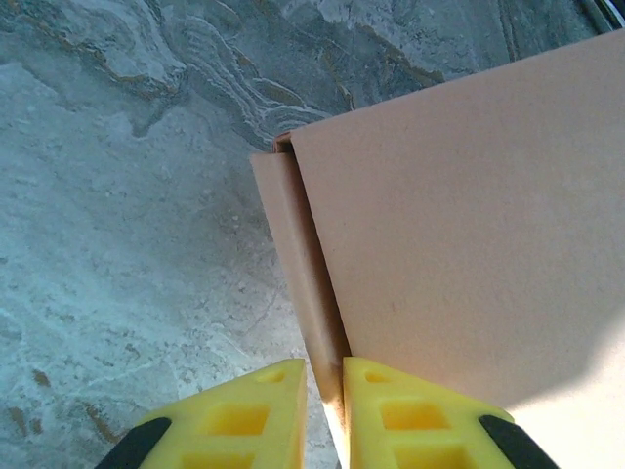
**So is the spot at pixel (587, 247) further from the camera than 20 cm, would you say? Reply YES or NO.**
NO

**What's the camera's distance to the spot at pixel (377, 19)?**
around 13 cm

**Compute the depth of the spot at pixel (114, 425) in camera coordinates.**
around 10 cm

